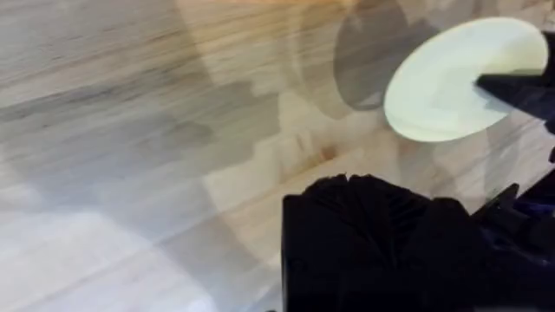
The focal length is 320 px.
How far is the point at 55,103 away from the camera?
0.612 feet

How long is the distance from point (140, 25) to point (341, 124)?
206mm

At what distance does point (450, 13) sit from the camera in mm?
347

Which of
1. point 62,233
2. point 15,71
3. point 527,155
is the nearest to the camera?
point 15,71

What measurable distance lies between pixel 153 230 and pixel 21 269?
8.8cm

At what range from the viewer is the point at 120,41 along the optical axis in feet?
0.624

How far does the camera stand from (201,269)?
306 mm

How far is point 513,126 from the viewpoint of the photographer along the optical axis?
0.574 meters

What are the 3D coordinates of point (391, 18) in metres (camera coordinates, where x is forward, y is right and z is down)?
(0.303, 0.112, -0.135)

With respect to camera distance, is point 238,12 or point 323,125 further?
point 323,125

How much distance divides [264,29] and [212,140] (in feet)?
0.309

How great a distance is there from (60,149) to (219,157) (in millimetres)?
111

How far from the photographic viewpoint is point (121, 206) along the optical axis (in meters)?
0.236

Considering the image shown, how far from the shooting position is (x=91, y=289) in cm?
25.2

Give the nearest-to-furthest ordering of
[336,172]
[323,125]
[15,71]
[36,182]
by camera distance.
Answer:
[15,71] < [36,182] < [323,125] < [336,172]

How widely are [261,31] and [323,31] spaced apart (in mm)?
60

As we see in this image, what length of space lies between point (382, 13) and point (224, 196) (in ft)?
0.734

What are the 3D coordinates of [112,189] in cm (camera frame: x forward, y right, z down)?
(22.7, -11.7, 2.2)

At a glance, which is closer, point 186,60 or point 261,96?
point 186,60

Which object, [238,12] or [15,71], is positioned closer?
[15,71]

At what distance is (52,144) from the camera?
0.195 meters

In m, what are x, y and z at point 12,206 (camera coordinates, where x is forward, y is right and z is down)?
(0.198, -0.165, 0.030)

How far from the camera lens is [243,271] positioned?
339 mm
